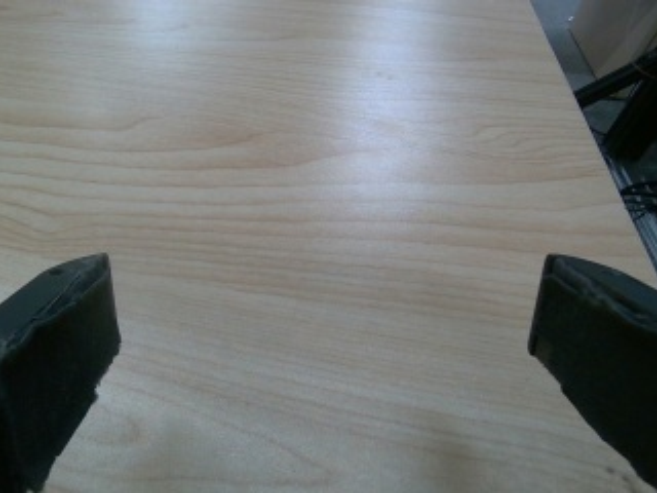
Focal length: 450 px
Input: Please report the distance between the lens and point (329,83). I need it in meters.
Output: around 0.221 m
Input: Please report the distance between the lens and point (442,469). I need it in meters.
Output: around 0.109 m
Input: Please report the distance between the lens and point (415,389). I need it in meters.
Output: around 0.122 m
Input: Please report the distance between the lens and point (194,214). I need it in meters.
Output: around 0.156 m
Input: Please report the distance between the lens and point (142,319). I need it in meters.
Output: around 0.127 m
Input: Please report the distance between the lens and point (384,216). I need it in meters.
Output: around 0.163 m
